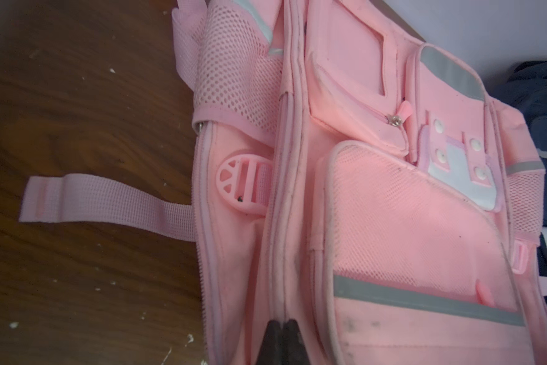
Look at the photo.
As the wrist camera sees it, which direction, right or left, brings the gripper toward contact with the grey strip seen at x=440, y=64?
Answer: Right
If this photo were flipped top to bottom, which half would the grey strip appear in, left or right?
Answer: Right
